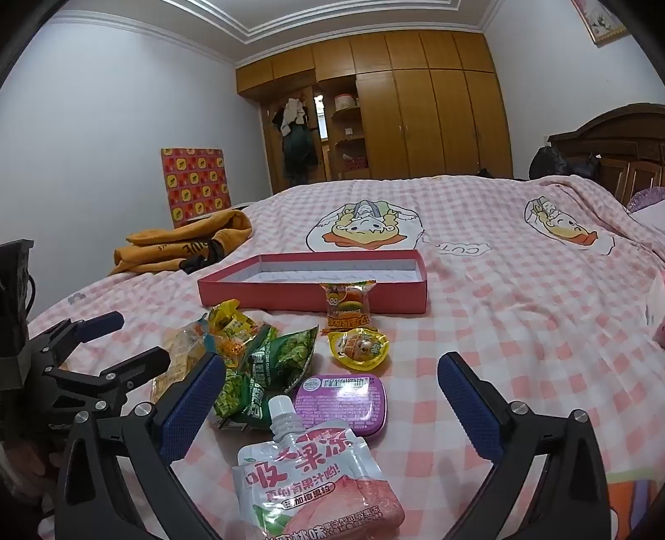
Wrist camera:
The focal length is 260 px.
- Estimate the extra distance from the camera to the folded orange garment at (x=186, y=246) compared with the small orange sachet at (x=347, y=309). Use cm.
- 36.6 cm.
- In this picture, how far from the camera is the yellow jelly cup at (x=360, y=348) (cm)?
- 19.1 cm.
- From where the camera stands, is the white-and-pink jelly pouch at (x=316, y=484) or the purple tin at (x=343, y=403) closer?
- The white-and-pink jelly pouch.
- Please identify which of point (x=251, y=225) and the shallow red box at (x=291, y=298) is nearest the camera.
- The shallow red box at (x=291, y=298).
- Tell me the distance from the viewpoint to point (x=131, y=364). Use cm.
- 11.6 cm.
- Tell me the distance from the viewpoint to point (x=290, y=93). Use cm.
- 283.0 cm.
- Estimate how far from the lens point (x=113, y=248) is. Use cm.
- 127.4 cm.
